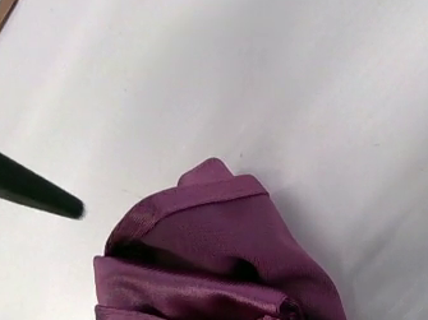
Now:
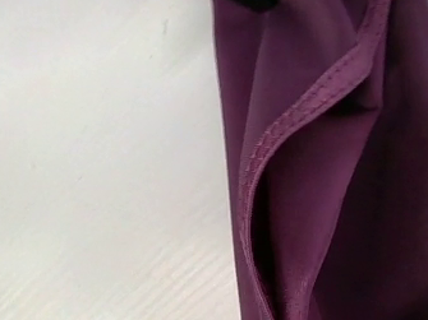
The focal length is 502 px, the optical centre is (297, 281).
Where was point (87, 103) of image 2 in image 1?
out of view
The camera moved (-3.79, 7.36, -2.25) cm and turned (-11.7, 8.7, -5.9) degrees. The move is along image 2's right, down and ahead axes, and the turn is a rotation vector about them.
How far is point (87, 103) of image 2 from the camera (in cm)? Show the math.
Match in image 1: out of view, so can't triangulate
Depth ≈ 22.2 cm
